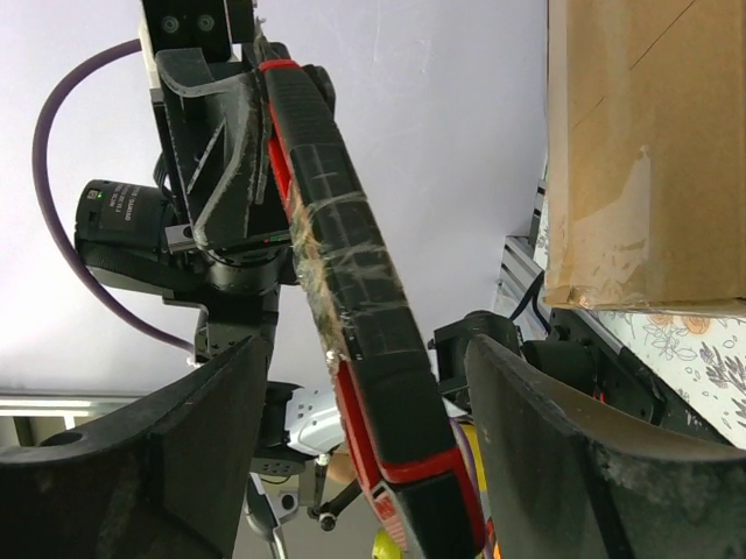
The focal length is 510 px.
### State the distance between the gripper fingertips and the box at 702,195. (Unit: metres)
Around 0.098 m, I'd say.

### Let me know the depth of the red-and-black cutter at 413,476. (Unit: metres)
About 0.099 m.

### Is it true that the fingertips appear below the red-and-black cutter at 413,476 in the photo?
No.

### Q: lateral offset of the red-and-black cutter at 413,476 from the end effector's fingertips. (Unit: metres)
Should be 0.010 m right.

